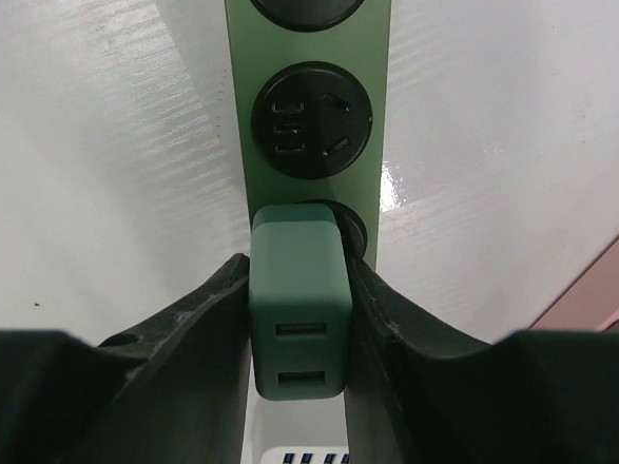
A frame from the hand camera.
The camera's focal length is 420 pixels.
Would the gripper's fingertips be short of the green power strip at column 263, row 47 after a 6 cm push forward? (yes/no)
no
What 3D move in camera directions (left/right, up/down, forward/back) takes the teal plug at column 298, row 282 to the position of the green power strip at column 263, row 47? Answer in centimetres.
left by 1.0 cm / up by 6.3 cm / forward by 0.9 cm
